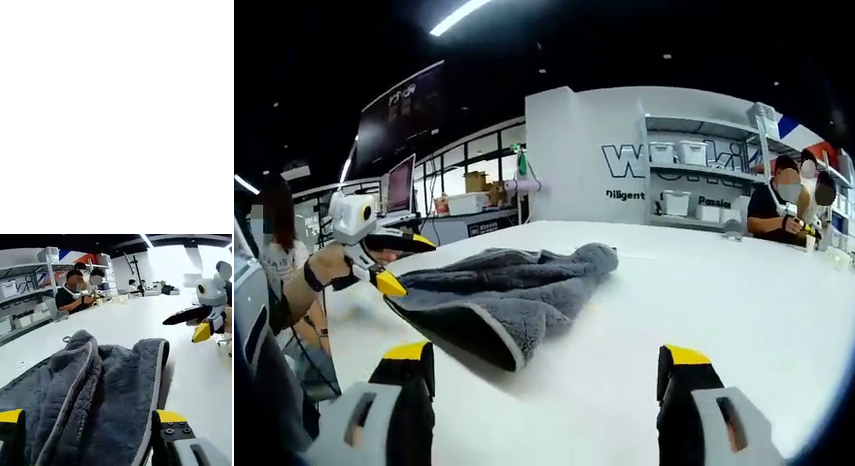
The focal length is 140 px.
In this photo, does the white table at column 135, row 326 lie less than 80 cm from the point the shot was taken from? -> yes
what is distance of the spot at column 99, row 454 to the camera
Roughly is fine. -> 12 cm
Estimate the camera's range to the spot at column 110, row 248. Roughly is fine. -> 498 cm
What distance separates the white table at column 135, row 326 from the spot at column 108, row 435? Roughly is fine. -> 48 cm
I'd like the distance from the camera to the spot at column 92, row 453. Roughly is fine. -> 12 cm
how far away is the spot at column 110, row 248 from the spot at column 170, row 283
Roughly is fine. -> 313 cm
Depth check: is the spot at column 118, row 396 in front of the spot at column 24, row 254 from the camera's point of view? -> yes
